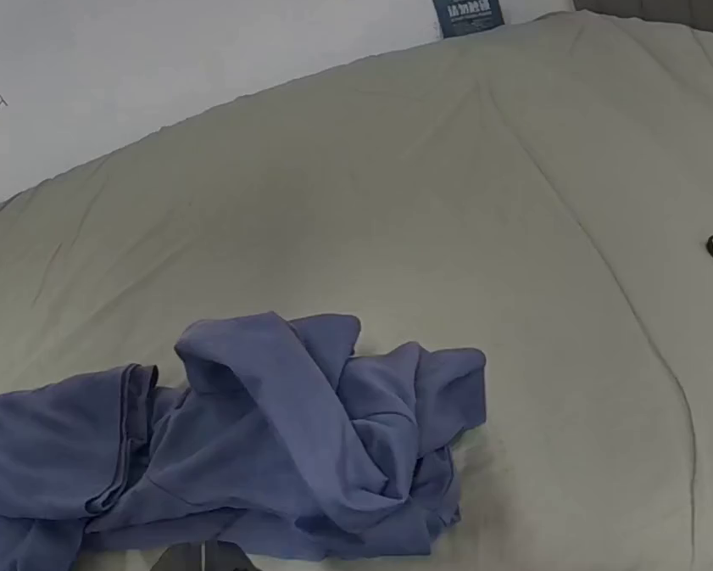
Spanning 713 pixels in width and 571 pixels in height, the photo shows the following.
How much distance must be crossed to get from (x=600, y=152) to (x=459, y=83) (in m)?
0.317

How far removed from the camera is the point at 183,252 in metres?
0.508

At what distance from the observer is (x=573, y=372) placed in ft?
0.939

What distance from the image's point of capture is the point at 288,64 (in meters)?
1.169

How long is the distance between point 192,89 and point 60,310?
0.880 metres

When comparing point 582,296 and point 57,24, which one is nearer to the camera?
point 582,296

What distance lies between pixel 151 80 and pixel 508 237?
109.3cm

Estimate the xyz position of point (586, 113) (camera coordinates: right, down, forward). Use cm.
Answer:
(29.7, -21.2, 55.4)

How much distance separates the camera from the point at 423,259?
0.402m

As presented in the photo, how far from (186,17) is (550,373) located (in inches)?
46.39

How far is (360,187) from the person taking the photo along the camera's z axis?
52.7 cm

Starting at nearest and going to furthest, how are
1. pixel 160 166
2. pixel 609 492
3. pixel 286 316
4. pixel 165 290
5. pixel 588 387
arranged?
1. pixel 609 492
2. pixel 588 387
3. pixel 286 316
4. pixel 165 290
5. pixel 160 166

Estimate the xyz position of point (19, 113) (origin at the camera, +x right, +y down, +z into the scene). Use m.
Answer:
(-0.912, -0.535, 1.090)

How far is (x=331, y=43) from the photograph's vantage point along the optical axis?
1.158 metres

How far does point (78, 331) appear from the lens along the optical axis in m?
0.435

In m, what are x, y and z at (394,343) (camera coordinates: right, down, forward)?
(0.027, 0.039, 0.335)

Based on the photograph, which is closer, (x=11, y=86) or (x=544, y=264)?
(x=544, y=264)

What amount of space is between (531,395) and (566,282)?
0.347 ft

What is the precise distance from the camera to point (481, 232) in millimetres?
413

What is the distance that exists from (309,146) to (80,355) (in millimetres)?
422

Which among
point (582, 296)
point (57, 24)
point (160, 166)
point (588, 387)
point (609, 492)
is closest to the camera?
point (609, 492)

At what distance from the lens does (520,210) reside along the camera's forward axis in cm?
42.7

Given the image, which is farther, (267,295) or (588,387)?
(267,295)
